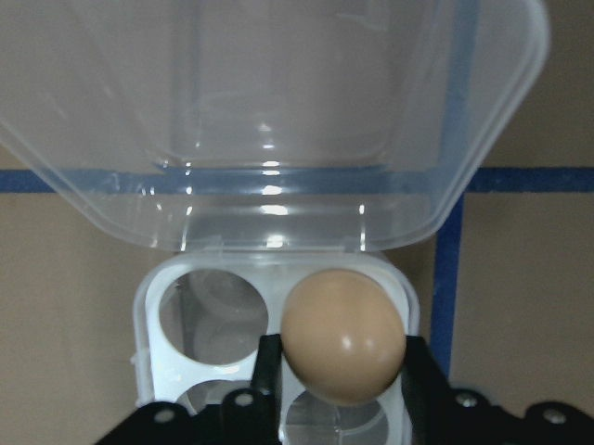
Guess how far the point at column 165, row 128 is from the lens. (Unit: cm) No need to be exact. Format: JSON
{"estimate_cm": 18}

Guess how far the point at column 78, row 422 is from the lens. (Unit: cm) No need to be exact. Format: JSON
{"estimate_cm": 21}

Guess how far the point at column 413, row 198 is from the lens. (Unit: cm) No need to be exact. Format: JSON
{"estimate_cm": 18}

Guess how far the point at column 394, row 145 is from the lens. (Unit: cm) No need to be exact. Format: JSON
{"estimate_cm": 17}

